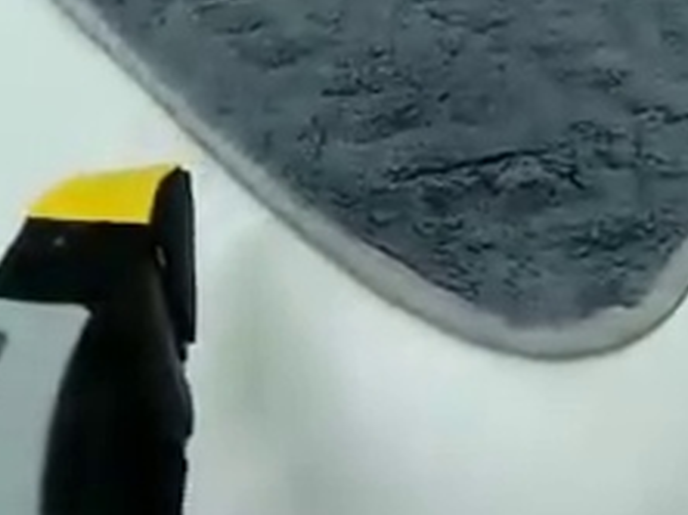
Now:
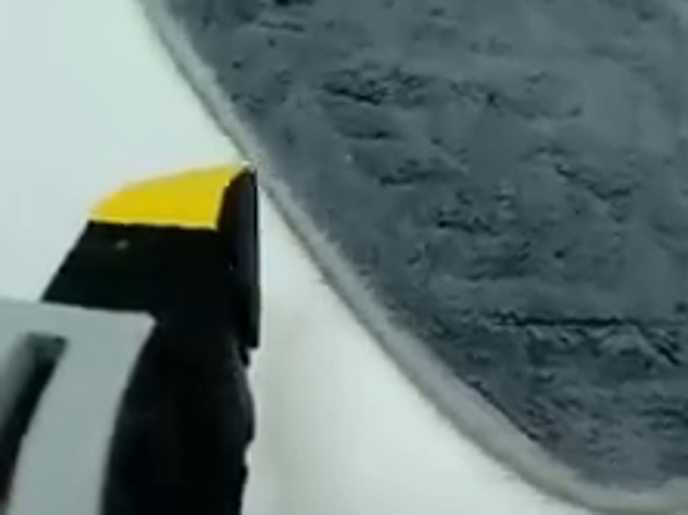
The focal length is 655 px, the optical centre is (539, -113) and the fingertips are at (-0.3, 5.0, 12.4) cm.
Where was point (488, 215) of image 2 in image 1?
[368, 75]
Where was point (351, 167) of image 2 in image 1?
[233, 62]
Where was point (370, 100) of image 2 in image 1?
out of view
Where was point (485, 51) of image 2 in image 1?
out of view
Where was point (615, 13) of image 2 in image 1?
out of view
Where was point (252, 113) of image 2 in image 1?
[140, 39]
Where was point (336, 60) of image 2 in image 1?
out of view
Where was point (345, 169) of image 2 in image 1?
[228, 65]
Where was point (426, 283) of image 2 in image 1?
[319, 157]
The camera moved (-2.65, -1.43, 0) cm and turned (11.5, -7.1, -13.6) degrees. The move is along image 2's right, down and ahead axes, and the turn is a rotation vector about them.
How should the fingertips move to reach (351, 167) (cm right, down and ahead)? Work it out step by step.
Same point in image 1: (233, 62)
Lens distortion: too large to triangulate
Estimated depth ~ 16.1 cm
Right of the camera ~ -5.1 cm
Down from the camera ~ 7.6 cm
From the fingertips = (right, down, depth) - fingertips = (-5.1, 7.6, 16.1) - (-0.3, 5.0, 12.4) = (-4.8, 2.6, 3.7) cm
Would the fingertips close on that exact spot? no
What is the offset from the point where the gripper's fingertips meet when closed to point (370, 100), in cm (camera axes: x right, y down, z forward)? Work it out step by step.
Same point in image 1: out of view, so can't triangulate
Estimated depth ~ 18.5 cm
Right of the camera ~ -5.1 cm
Down from the camera ~ 6.4 cm
From the fingertips = (right, down, depth) - fingertips = (-5.1, 6.4, 18.5) - (-0.3, 5.0, 12.4) = (-4.8, 1.4, 6.1) cm
Would the fingertips close on that exact spot? no
